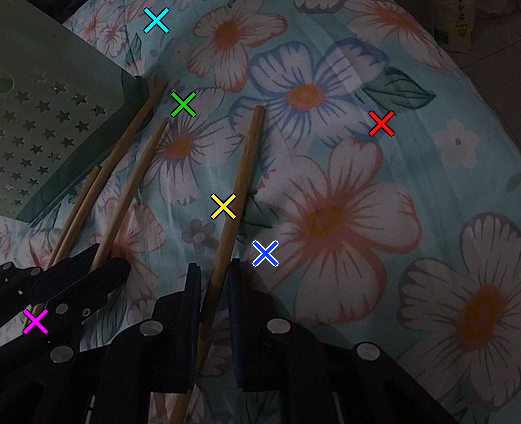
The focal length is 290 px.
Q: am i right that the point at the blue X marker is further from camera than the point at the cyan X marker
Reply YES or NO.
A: NO.
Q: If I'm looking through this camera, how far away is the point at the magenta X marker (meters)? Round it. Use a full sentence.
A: In this image, the depth of the point at the magenta X marker is roughly 0.17m.
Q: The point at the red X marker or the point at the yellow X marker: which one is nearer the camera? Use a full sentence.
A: Of the point at the red X marker and the point at the yellow X marker, the camera is closer to the point at the red X marker.
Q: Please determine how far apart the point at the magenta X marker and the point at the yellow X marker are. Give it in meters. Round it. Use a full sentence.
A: The distance from the point at the magenta X marker to the point at the yellow X marker is 0.18m.
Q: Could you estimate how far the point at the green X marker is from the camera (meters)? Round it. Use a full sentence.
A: From where the picture was taken, the point at the green X marker is about 0.16m away.
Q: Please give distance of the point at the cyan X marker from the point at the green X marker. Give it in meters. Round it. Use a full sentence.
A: The straight-line distance between the point at the cyan X marker and the point at the green X marker is 0.11m.
